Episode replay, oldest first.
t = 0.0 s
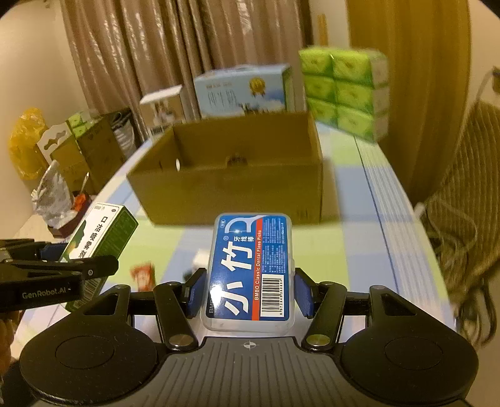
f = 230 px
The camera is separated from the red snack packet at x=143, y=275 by 346 mm.
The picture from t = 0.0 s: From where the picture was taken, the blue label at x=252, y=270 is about 125 mm away.
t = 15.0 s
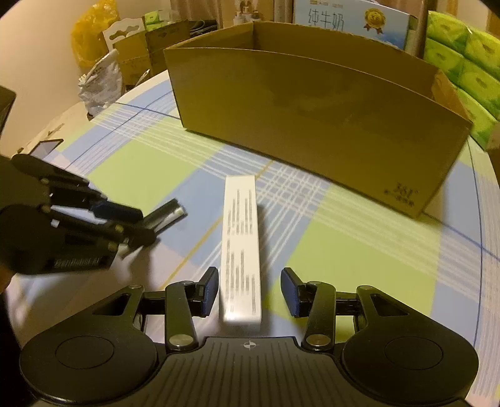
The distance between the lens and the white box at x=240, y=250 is 139 mm.
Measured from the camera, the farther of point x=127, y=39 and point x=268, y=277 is point x=127, y=39.
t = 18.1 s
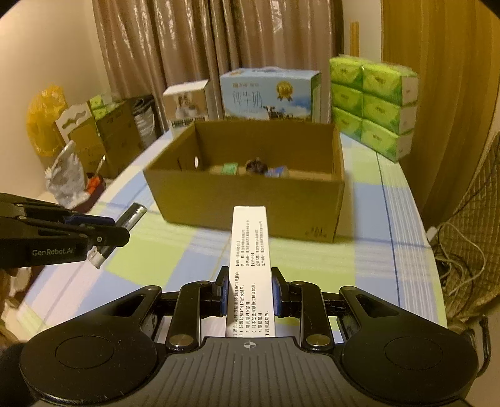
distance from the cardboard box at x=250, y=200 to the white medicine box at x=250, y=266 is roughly 235 mm
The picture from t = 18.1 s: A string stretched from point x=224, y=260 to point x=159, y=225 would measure 171 mm.
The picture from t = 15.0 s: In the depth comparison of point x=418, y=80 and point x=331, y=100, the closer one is point x=331, y=100.
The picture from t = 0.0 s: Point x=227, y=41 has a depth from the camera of 1175 mm.
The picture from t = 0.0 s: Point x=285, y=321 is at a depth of 107 mm.
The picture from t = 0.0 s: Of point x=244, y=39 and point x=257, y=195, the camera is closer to point x=257, y=195.
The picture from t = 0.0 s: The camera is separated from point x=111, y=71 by 1318 mm.
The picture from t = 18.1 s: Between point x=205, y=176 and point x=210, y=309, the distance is 275 mm.
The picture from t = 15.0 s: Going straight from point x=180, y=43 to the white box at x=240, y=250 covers 273 mm.
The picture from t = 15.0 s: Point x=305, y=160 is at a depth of 244 mm.
